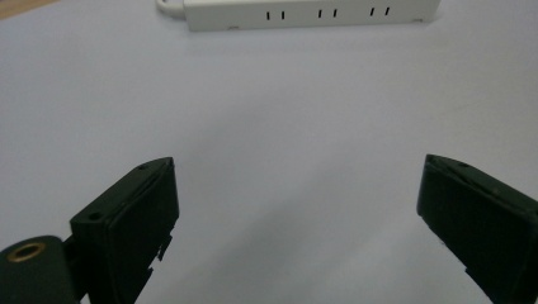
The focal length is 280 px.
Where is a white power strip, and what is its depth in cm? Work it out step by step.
Position in the image: (212, 15)
Edges: (171, 15), (433, 15)
Span in pixels = 433 - 171 = 262 px
True span: about 23.0 cm
Depth = focal length * true span / span in pixels = 280 * 23.0 / 262 = 24.6 cm
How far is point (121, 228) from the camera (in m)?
0.062
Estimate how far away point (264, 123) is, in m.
0.189
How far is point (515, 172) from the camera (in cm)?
16.3
